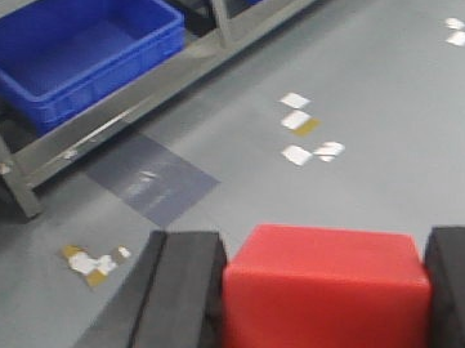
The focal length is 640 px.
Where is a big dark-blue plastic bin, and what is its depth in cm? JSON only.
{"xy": [76, 44], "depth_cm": 174.2}
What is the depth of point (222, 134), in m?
1.678
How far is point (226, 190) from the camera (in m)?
1.505
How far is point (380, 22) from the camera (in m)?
2.003
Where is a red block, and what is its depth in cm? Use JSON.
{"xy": [326, 340], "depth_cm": 10.1}
